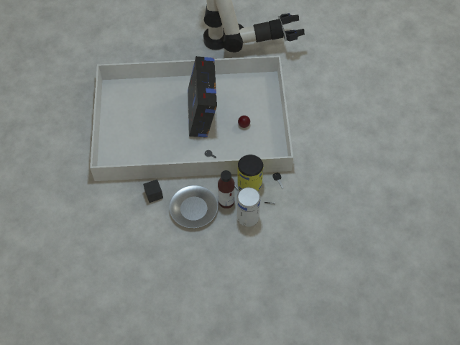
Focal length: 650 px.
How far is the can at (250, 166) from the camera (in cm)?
187.1
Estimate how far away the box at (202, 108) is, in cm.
202.4
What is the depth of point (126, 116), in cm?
208.9
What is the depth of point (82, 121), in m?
2.084
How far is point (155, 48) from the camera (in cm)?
224.7
